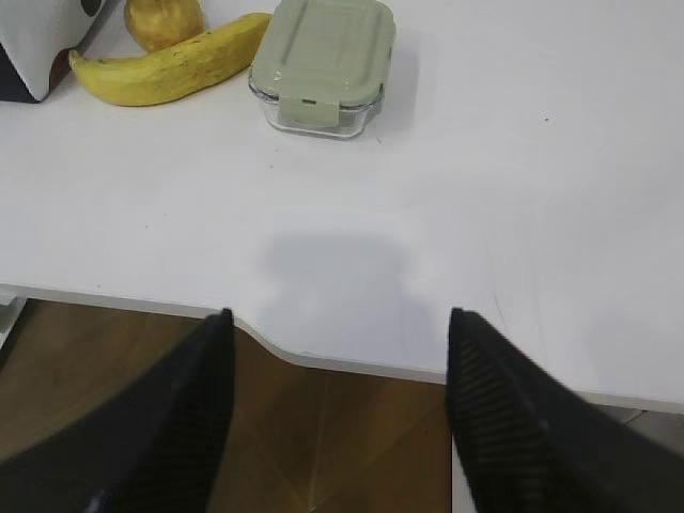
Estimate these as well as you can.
Query: How much should the claw move across and up or down to aim at the lunch box @ (324,63)? A rough figure will do. Don't use digits.
Result: left: one centimetre, then up: three centimetres
Query: remaining gripper advance to the banana @ (170,63)? A rough figure will do. Don't use digits.
Result: thirty-six centimetres
Query: If the end effector travels 50 centimetres straight along where it's pointed, does it stop short of the lunch box @ (324,63)? Yes or no?
Result: no
Query: Does aligning the hand with the banana @ (170,63) involve moving right? Yes or no?
Result: no
Query: Looking through the gripper camera, what's the vertical distance between the gripper's aim line and the banana @ (170,63)? A rough figure will do. Don't use digits.
Result: up: two centimetres
